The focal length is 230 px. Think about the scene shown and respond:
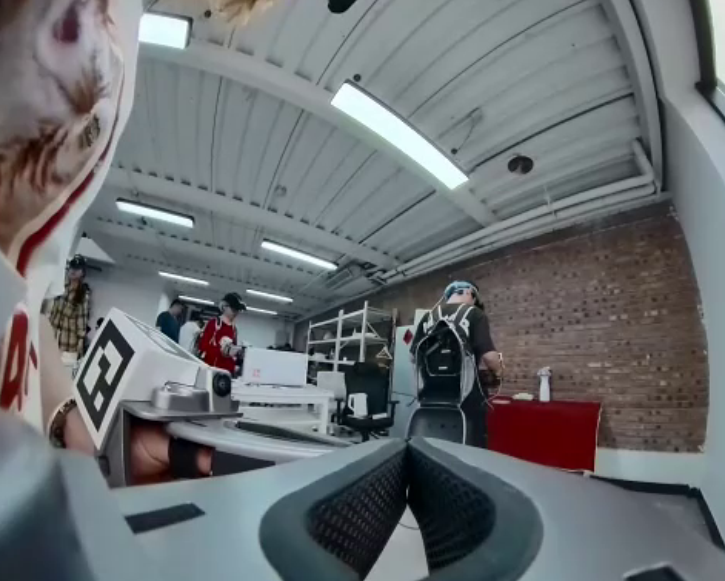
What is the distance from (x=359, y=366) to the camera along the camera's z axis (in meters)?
2.77

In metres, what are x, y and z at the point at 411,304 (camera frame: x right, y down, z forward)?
(0.813, 0.224, 3.788)

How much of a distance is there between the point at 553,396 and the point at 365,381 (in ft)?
6.74

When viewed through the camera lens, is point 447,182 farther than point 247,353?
Yes

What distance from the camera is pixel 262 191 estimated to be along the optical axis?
9.331 ft

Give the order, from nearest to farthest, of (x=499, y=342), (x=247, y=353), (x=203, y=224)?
(x=247, y=353)
(x=499, y=342)
(x=203, y=224)

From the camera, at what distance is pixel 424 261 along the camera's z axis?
3.29 meters

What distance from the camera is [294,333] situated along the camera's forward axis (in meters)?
6.07

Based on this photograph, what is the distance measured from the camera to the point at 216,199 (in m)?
2.85

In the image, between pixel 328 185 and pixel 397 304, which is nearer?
pixel 328 185

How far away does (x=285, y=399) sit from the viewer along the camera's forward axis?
140.1 cm

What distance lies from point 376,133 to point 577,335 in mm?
2496

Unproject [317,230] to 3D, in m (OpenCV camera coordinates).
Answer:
(-0.664, -0.881, 3.455)

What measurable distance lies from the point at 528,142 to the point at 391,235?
7.197ft

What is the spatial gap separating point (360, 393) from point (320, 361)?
8.347 ft

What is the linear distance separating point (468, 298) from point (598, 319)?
146.2 cm

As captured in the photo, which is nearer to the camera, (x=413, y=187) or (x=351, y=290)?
(x=413, y=187)

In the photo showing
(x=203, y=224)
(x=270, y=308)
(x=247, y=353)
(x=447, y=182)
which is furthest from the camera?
(x=270, y=308)

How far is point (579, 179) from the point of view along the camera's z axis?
5.543 ft

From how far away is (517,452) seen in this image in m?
1.26

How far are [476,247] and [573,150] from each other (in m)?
1.55

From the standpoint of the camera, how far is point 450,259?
3.15 meters

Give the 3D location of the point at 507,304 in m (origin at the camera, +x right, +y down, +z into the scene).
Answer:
(1.670, 0.132, 2.349)
